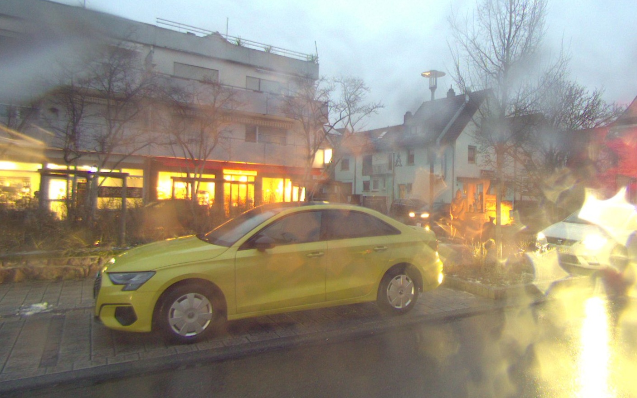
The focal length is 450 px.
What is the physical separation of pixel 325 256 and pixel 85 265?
5092 mm

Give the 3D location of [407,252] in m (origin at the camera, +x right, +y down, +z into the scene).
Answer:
(1.20, 0.69, 5.90)

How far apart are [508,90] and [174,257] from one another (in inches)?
240

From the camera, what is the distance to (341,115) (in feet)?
36.0

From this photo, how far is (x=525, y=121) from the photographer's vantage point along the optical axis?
26.3 ft

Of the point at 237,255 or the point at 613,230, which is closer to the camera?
the point at 237,255

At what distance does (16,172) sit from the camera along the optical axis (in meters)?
22.0

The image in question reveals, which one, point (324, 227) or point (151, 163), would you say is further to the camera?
point (151, 163)

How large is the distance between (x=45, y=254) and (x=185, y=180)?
4.19 m

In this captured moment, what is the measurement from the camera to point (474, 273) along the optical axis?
26.2ft

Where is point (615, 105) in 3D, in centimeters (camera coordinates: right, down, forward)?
(1146, -346, 1613)

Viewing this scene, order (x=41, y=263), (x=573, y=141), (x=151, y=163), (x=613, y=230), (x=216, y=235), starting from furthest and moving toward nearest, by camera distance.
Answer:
(x=151, y=163) → (x=573, y=141) → (x=613, y=230) → (x=41, y=263) → (x=216, y=235)

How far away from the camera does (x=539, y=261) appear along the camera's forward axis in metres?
8.10

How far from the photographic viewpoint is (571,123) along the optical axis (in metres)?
16.6

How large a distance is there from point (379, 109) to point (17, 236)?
809 centimetres

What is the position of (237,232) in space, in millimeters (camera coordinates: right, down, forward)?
(-888, 358, 5117)

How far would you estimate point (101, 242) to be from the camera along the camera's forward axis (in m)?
8.83

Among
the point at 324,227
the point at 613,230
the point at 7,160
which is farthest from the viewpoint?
the point at 7,160

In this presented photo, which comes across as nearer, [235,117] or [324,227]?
[324,227]

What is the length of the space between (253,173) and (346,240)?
22.7m

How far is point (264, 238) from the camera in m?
5.15

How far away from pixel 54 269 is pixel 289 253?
5.10 m

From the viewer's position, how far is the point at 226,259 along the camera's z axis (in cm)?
496
